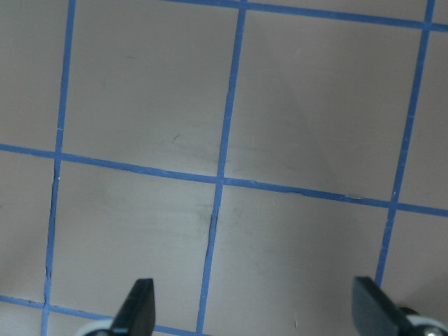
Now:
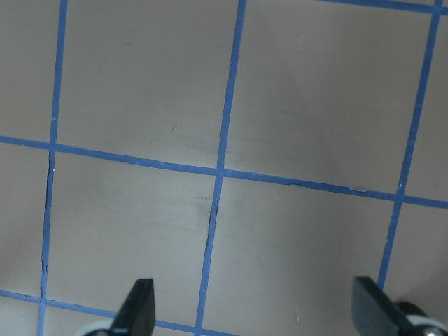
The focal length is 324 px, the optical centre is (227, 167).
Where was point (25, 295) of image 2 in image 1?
[29, 301]
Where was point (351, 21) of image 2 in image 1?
[345, 36]
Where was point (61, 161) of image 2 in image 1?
[66, 169]
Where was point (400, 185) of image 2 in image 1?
[393, 192]
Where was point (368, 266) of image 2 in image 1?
[365, 271]
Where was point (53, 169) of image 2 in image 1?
[58, 177]
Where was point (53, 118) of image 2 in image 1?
[59, 128]
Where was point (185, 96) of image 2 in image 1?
[187, 107]
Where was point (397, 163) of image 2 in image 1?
[391, 171]
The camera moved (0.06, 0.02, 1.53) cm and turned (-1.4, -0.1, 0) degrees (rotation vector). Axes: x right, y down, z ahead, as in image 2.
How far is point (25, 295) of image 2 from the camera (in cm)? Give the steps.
Same point in image 1: (29, 301)
Lens distortion: small
With the camera's turn undone = (29, 301) rotated by (1.4, 0.1, 0) degrees = (32, 292)
Parallax in x = 32 - 25 = 7 px, too small to triangulate
Estimated depth: about 49.2 cm
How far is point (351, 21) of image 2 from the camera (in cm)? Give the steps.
Same point in image 1: (345, 36)
Lens distortion: small
With the camera's turn undone = (345, 36) rotated by (1.4, 0.1, 0) degrees = (347, 27)
Parallax in y = 27 - 21 = 6 px, too small to triangulate
Estimated depth: about 40.5 cm
